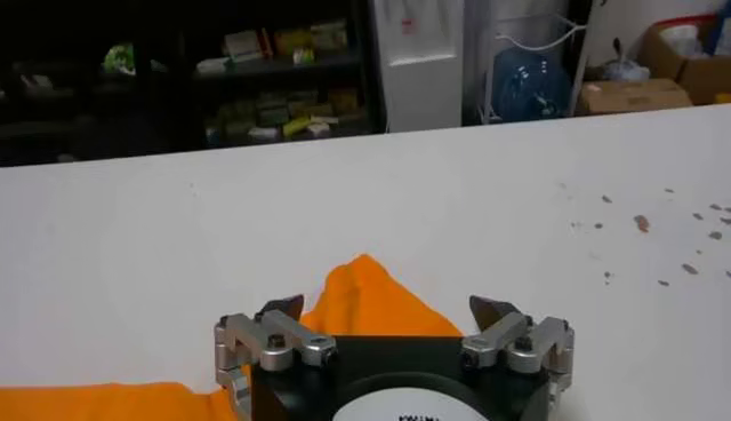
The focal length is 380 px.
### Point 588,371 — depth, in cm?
20.1 cm.

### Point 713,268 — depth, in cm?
23.4 cm.

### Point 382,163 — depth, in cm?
36.5 cm.

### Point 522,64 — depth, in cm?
142.2 cm.

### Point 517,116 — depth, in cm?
142.3 cm.

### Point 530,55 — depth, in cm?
144.0 cm.

